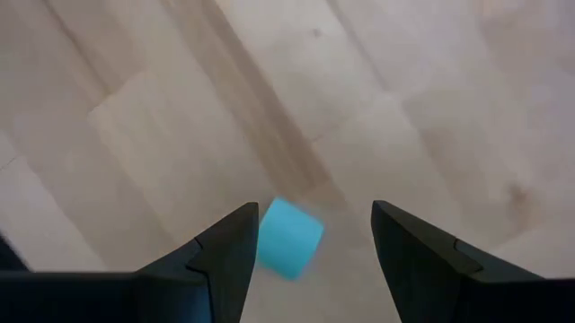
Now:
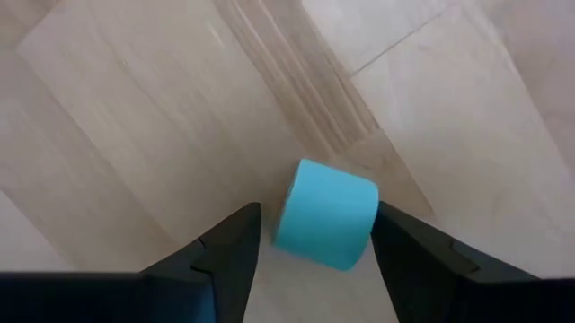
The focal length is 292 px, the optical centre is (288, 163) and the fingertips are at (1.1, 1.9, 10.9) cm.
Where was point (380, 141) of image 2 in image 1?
[331, 187]
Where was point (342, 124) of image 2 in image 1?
[304, 173]
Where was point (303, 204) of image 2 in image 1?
[271, 227]
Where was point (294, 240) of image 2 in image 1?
[265, 251]
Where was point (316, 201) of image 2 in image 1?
[280, 226]
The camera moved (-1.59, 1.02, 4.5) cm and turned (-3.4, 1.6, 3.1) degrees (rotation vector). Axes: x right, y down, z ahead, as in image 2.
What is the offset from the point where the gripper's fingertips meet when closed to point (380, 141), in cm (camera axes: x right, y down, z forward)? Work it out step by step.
Same point in image 1: (331, 187)
Lens distortion: small
Corrected for the turn = (331, 187) rotated by (3.4, -1.6, -3.1) degrees = (323, 167)
Disparity in x = 323 − 380 = -57 px
Pixels from centre = 323 − 288 = 35 px
Depth = (focal length × move right − pixels from centre × move ahead) ÷ disparity = (292 × (-1.59) − 35 × 4.5) ÷ (-57) = (-464.28 − 157.5) ÷ (-57) = -621.78 ÷ (-57) = 10.9 cm
Right of the camera = (x − centre x) × depth ÷ focal length = (380 − 288) × 10.9 ÷ 292 = 3.4 cm
Down from the camera = (y − centre y) × depth ÷ focal length = (141 − 163) × 10.9 ÷ 292 = -0.8 cm
Offset = (right, down, depth) − fingertips = (3.4, -0.8, 10.9) − (1.1, 1.9, 10.9) = (2.3, -2.7, 0.0) cm
Between the fingers? no
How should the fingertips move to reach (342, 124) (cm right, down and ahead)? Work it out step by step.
Same point in image 1: (304, 173)
Lens distortion: small
Corrected for the turn = (304, 173) rotated by (3.4, -1.6, -3.1) degrees = (296, 155)
Disparity in x = 296 − 342 = -46 px
Pixels from centre = 296 − 288 = 8 px
Depth = (focal length × move right − pixels from centre × move ahead) ÷ disparity = (292 × (-1.59) − 8 × 4.5) ÷ (-46) = (-464.28 − 36) ÷ (-46) = -500.28 ÷ (-46) = 10.9 cm
Right of the camera = (x − centre x) × depth ÷ focal length = (342 − 288) × 10.9 ÷ 292 = 2.0 cm
Down from the camera = (y − centre y) × depth ÷ focal length = (124 − 163) × 10.9 ÷ 292 = -1.5 cm
Offset = (right, down, depth) − fingertips = (2.0, -1.5, 10.9) − (1.1, 1.9, 10.9) = (0.9, -3.4, 0.0) cm
Between the fingers? no
